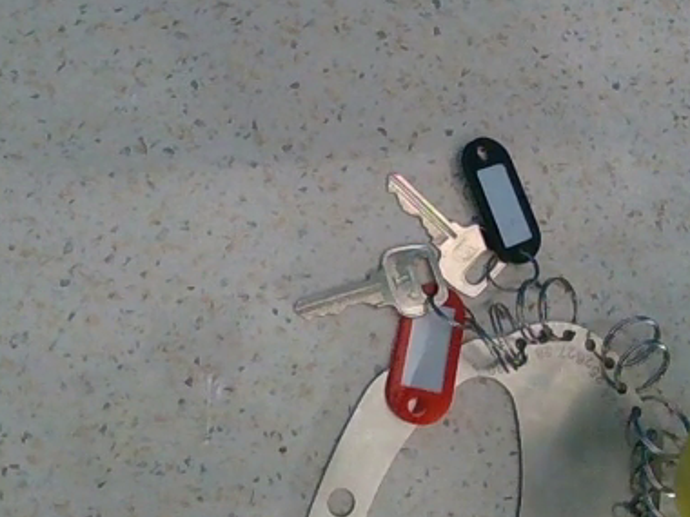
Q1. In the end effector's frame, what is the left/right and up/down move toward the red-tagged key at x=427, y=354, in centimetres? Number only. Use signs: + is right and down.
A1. +3, +9

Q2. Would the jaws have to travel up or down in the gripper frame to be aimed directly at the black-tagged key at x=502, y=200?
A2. down

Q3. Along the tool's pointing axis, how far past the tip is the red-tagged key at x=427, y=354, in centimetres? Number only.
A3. 13

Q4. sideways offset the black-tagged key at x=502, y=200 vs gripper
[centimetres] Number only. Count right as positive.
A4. +6

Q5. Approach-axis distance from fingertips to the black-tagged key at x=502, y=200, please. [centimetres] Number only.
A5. 16

